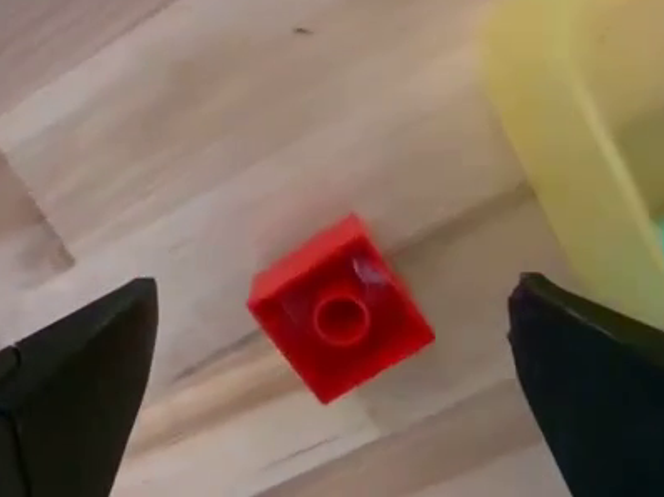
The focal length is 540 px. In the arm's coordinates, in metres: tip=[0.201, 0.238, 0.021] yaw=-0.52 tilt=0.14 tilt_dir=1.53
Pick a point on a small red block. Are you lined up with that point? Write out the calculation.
Small red block: pixel (337, 307)
Where the gripper would land: (328, 272)
Offset right in the image ≈ 0.002 m
Offset up in the image ≈ -0.009 m
Image right, in the arm's axes = (cos(yaw), sin(yaw)) = (cos(-0.52), sin(-0.52)) = (0.868, -0.497)
Image up, in the arm's axes = (-sin(yaw), cos(yaw)) = (0.497, 0.868)
Move = offset right × image right + offset up × image up = 0.002 × (0.868, -0.497) + (-0.009) × (0.497, 0.868) = (-0.003, -0.009) m
Goal = tip + move = (0.201, 0.238) + (-0.003, -0.009) = (0.198, 0.229) m
Length of the move = √((-0.003)² + (-0.009)²) = 0.009 m
Lined up (within 0.02 m)? 0.009 < 0.02, so yes
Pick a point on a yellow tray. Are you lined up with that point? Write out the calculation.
Yellow tray: pixel (578, 149)
Where the gripper would land: (328, 272)
Offset right in the image ≈ 0.061 m
Offset up in the image ≈ 0.027 m
Image right, in the arm's axes = (cos(yaw), sin(yaw)) = (cos(-0.52), sin(-0.52)) = (0.868, -0.497)
Image up, in the arm's axes = (-sin(yaw), cos(yaw)) = (0.497, 0.868)
Move = offset right × image right + offset up × image up = 0.061 × (0.868, -0.497) + 0.027 × (0.497, 0.868) = (0.066, -0.007) m
Goal = tip + move = (0.201, 0.238) + (0.066, -0.007) = (0.267, 0.231) m
Length of the move = √(0.066² + (-0.007)²) = 0.066 m
Lined up (within 0.02 m)? 0.066 ≥ 0.02, so no
